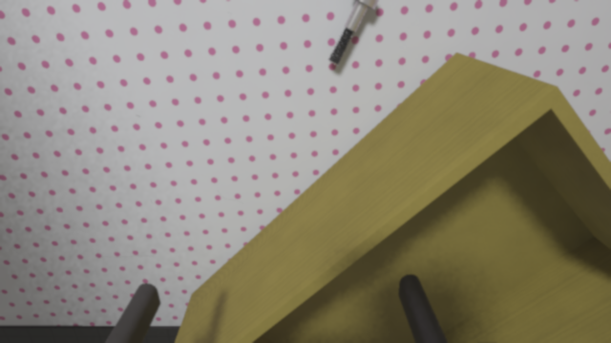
Camera distance of the bin near x=463, y=247, in centimetres? around 21.8 centimeters
Estimate the real-world distance between the bin near x=463, y=247 and the bolt near x=350, y=27. Answer in centimetres. around 14.6 centimeters
What is the depth value of the surface at x=312, y=126, in centimetres? around 18.7 centimeters
Now determine: the surface at x=173, y=52 or the surface at x=494, y=90, which is farther from the camera? the surface at x=173, y=52
what depth is the bolt near x=350, y=27 at
Answer in centimetres. around 15.8 centimeters
Quick one: the surface at x=232, y=314 or the surface at x=199, y=191, which is farther out from the camera? the surface at x=199, y=191
